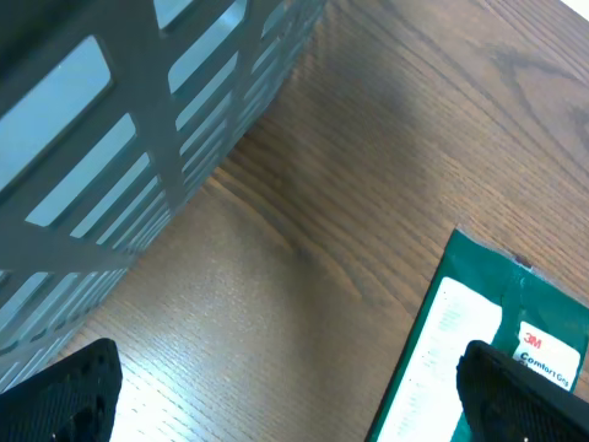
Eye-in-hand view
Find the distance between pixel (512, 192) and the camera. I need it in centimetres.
Around 33.7 centimetres

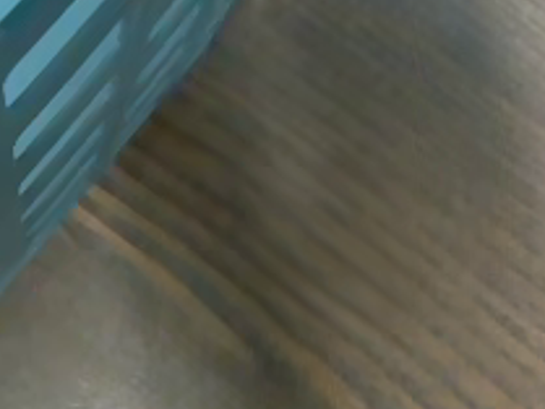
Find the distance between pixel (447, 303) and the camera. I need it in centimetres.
Around 30.6 centimetres

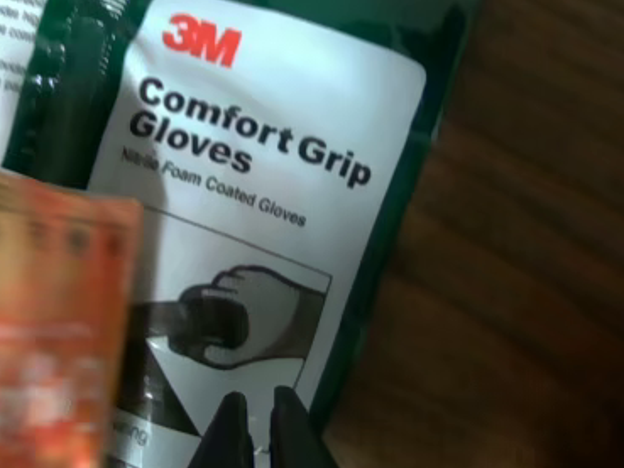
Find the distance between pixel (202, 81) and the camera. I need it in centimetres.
Around 11.0 centimetres

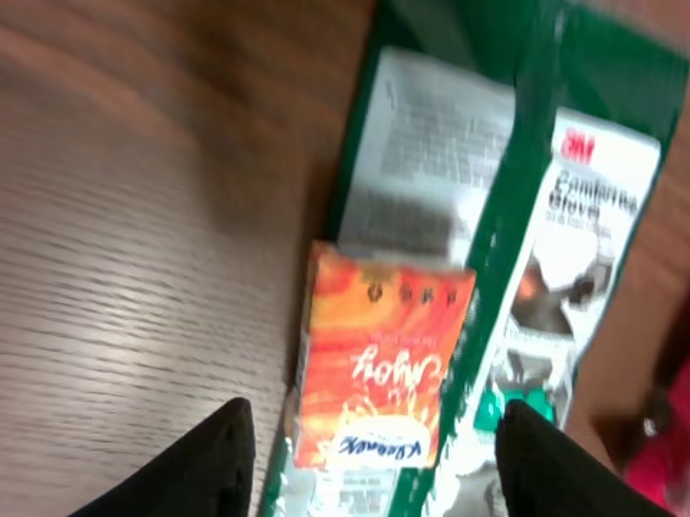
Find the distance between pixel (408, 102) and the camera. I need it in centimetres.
Around 15.7 centimetres

